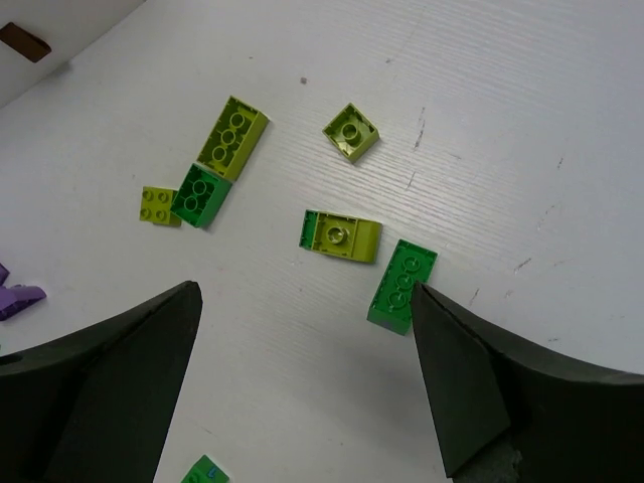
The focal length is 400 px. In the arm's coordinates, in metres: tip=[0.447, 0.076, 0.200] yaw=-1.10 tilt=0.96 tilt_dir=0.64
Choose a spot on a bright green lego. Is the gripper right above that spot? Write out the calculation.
Bright green lego: pixel (233, 138)
Going straight down, the gripper lands at: (366, 278)
Gap right in the picture ≈ -0.111 m
Gap up in the picture ≈ 0.119 m
Picture right, in the arm's axes = (cos(yaw), sin(yaw)) = (cos(-1.10), sin(-1.10)) = (0.454, -0.891)
Picture up, in the arm's axes = (-sin(yaw), cos(yaw)) = (0.891, 0.454)
Move = gap right * picture right + gap up * picture up = -0.111 * (0.454, -0.891) + 0.119 * (0.891, 0.454) = (0.056, 0.153) m
Target = tip + move = (0.447, 0.076) + (0.056, 0.153) = (0.503, 0.229) m
Length of the move = sqrt(0.056^2 + 0.153^2) = 0.163 m
Lined up (within 0.02 m)? 0.163 >= 0.02, so no
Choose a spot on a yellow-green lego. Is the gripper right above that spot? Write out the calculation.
Yellow-green lego: pixel (155, 198)
Going straight down, the gripper lands at: (366, 278)
Gap right in the picture ≈ -0.186 m
Gap up in the picture ≈ 0.070 m
Picture right, in the arm's axes = (cos(yaw), sin(yaw)) = (cos(-1.10), sin(-1.10)) = (0.454, -0.891)
Picture up, in the arm's axes = (-sin(yaw), cos(yaw)) = (0.891, 0.454)
Move = gap right * picture right + gap up * picture up = -0.186 * (0.454, -0.891) + 0.070 * (0.891, 0.454) = (-0.022, 0.198) m
Target = tip + move = (0.447, 0.076) + (-0.022, 0.198) = (0.425, 0.274) m
Length of the move = sqrt((-0.022)^2 + 0.198^2) = 0.199 m
Lined up (within 0.02 m)? 0.199 >= 0.02, so no
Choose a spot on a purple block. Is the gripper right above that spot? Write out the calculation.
Purple block: pixel (16, 297)
Going straight down, the gripper lands at: (366, 278)
Gap right in the picture ≈ -0.336 m
Gap up in the picture ≈ -0.022 m
Picture right, in the arm's axes = (cos(yaw), sin(yaw)) = (cos(-1.10), sin(-1.10)) = (0.454, -0.891)
Picture up, in the arm's axes = (-sin(yaw), cos(yaw)) = (0.891, 0.454)
Move = gap right * picture right + gap up * picture up = -0.336 * (0.454, -0.891) + (-0.022) * (0.891, 0.454) = (-0.172, 0.289) m
Target = tip + move = (0.447, 0.076) + (-0.172, 0.289) = (0.275, 0.365) m
Length of the move = sqrt((-0.172)^2 + 0.289^2) = 0.336 m
Lined up (within 0.02 m)? 0.336 >= 0.02, so no
